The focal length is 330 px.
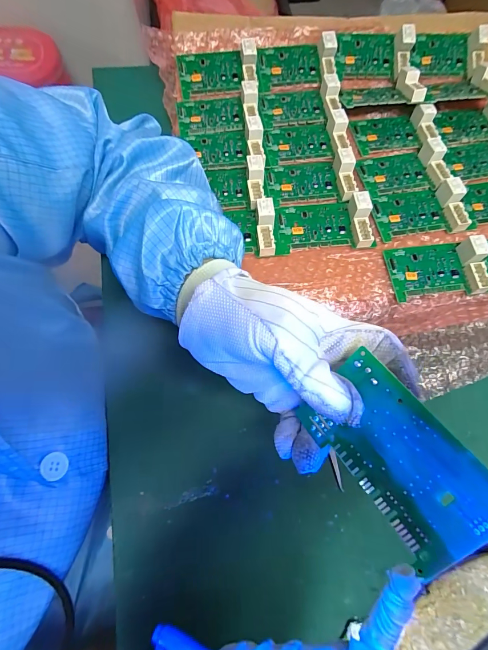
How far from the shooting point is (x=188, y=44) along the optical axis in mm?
409

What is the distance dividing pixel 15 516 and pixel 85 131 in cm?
28.5

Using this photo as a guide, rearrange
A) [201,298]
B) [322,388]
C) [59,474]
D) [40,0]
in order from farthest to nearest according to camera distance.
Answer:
[40,0], [59,474], [201,298], [322,388]

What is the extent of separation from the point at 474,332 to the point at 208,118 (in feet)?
1.247

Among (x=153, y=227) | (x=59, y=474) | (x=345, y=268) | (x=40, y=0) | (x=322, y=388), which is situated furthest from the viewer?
(x=40, y=0)

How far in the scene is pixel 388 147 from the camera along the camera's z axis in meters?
0.382

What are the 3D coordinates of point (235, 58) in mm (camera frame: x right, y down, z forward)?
(-8, -328, 410)

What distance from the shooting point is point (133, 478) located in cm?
28.8

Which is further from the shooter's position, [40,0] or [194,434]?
[40,0]

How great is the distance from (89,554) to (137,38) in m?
1.070

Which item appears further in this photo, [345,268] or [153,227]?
[345,268]

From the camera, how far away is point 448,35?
41.1 centimetres

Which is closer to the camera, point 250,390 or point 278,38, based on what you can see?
point 250,390

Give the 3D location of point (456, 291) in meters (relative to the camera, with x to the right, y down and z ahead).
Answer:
(0.215, -0.033, 0.321)

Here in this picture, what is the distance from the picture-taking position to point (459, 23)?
1.345 ft

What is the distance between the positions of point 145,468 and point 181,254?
7.31 inches

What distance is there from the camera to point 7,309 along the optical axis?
0.768ft

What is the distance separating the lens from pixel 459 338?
0.324 metres

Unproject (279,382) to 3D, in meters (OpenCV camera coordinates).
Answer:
(0.024, 0.038, 0.217)

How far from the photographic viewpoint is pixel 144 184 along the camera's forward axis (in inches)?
9.73

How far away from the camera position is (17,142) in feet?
0.747

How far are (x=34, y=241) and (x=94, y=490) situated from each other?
200 mm

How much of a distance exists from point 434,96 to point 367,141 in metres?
0.104
